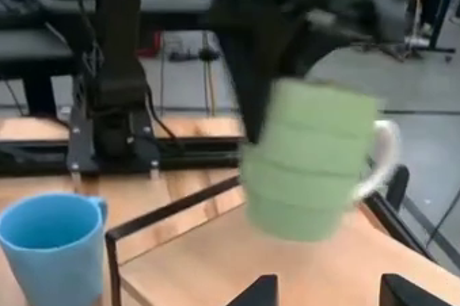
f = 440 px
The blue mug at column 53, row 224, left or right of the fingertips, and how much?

256 millimetres left

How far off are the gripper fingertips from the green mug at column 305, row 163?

179 millimetres

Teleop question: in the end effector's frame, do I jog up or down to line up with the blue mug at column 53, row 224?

down

